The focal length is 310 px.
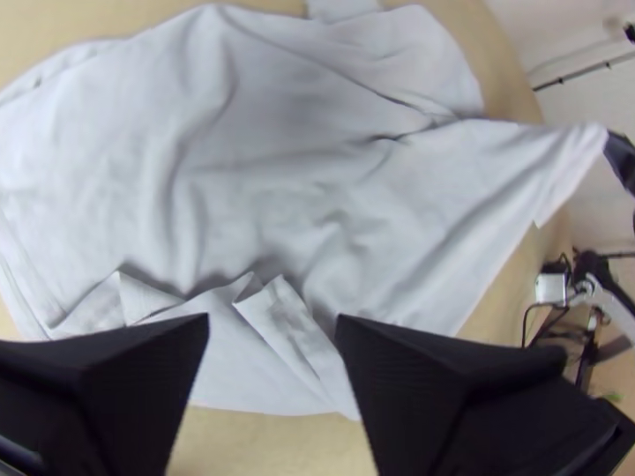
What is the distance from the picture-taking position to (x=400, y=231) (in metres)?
0.277

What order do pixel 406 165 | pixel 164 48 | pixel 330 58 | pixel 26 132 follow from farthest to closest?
pixel 406 165 → pixel 330 58 → pixel 164 48 → pixel 26 132

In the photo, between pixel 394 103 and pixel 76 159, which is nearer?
pixel 76 159

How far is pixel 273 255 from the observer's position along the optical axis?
0.218 m

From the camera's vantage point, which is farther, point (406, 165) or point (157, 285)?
point (406, 165)

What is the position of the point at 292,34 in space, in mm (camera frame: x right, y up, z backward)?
(-16, 189, -237)

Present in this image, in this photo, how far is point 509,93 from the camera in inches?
17.90

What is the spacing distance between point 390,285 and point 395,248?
3.4cm

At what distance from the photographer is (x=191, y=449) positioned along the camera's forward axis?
17.8 centimetres

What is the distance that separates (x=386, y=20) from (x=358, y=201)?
9.46 inches

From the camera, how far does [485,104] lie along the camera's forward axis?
1.283 ft

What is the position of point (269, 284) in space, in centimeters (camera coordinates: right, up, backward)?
(-3.4, -3.3, -21.6)

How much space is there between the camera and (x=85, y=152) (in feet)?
0.515

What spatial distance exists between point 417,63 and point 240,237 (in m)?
0.299

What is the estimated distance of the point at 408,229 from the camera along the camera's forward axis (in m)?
0.282

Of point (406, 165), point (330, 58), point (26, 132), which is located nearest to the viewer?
point (26, 132)

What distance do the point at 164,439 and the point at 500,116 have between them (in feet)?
1.834

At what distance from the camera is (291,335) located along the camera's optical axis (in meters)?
0.221

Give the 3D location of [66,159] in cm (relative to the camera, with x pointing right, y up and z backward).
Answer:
(-16.8, 5.6, -15.0)

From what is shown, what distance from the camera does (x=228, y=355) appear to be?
19.8cm

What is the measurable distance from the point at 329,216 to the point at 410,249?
0.305 feet

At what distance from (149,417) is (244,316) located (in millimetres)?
150
